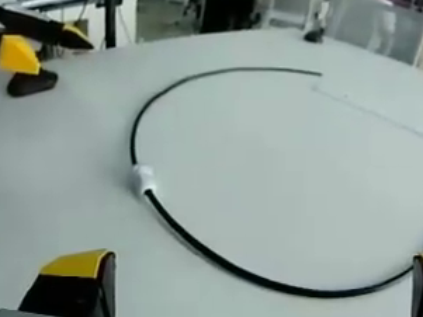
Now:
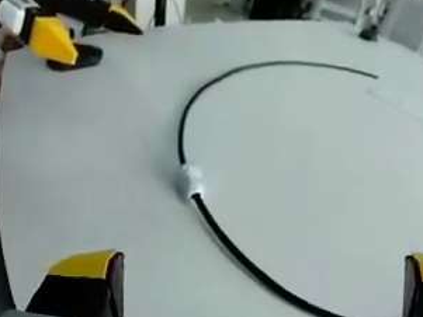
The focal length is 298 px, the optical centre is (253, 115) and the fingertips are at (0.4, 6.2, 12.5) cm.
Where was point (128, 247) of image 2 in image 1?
[111, 248]
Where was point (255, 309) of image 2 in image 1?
[221, 293]
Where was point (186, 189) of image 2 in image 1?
[139, 186]
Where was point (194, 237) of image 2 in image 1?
[151, 231]
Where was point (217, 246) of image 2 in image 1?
[172, 236]
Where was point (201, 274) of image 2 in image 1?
[161, 262]
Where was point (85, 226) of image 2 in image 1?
[54, 230]
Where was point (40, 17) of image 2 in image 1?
[6, 35]
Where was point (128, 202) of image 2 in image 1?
[90, 205]
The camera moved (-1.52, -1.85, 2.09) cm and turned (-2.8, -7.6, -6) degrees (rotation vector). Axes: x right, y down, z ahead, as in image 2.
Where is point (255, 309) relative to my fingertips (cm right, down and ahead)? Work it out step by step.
In image 1: (221, 293)
Lens distortion: too large to triangulate
Depth by eye ~ 16.7 cm
Right of the camera ~ 0.1 cm
Down from the camera ~ 12.9 cm
Offset = (right, down, depth) - fingertips = (0.1, 12.9, 16.7) - (0.4, 6.2, 12.5) = (-0.3, 6.7, 4.2) cm
Between the fingers? no
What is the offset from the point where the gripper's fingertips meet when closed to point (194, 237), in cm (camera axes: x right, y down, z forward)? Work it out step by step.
In image 1: (151, 231)
Lens distortion: large, but it mostly cancels out here
With the camera's turn undone = (151, 231) rotated by (2.8, 7.6, 6) degrees = (185, 202)
Shift in y = 202 - 237 = -35 px
Pixels from centre = 202 - 115 = 87 px
Depth = (focal length * move down - pixels from centre * move ahead) / shift = (298 * (-1.85) - 87 * 2.09) / (-35) = (-551.3 - 181.83) / (-35) = -733.13 / (-35) = 20.9 cm
Right of the camera ~ -4.4 cm
Down from the camera ~ 9.3 cm
Offset = (right, down, depth) - fingertips = (-4.4, 9.3, 20.9) - (0.4, 6.2, 12.5) = (-4.8, 3.1, 8.4) cm
Between the fingers? no
